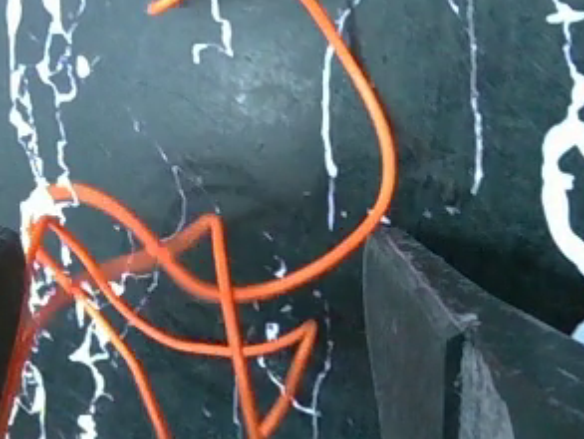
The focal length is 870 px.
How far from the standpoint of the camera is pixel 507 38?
0.135m

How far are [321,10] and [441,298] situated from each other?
0.218ft

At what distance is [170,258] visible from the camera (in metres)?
0.189

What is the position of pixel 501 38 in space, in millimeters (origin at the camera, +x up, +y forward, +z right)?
(28, 136, 33)

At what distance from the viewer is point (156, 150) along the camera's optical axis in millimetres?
184

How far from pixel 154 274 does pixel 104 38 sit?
5.3 centimetres

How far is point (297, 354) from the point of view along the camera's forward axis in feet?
0.570

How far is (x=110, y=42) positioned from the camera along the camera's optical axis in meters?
0.185

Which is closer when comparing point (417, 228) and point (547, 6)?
point (547, 6)

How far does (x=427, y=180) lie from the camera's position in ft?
0.489

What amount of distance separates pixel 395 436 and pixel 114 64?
103mm

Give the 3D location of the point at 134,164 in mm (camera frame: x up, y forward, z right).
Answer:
(12, 189, -35)

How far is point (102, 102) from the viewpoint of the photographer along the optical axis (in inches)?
7.50

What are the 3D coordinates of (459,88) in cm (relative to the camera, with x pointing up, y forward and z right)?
(2.1, 14.2, 2.7)

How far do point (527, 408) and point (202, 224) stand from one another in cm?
11.5

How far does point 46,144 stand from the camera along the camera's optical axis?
205mm

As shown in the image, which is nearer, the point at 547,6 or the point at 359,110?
the point at 547,6

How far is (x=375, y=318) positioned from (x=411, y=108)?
0.036 meters

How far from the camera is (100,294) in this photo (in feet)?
0.672

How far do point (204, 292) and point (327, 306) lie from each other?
0.031m
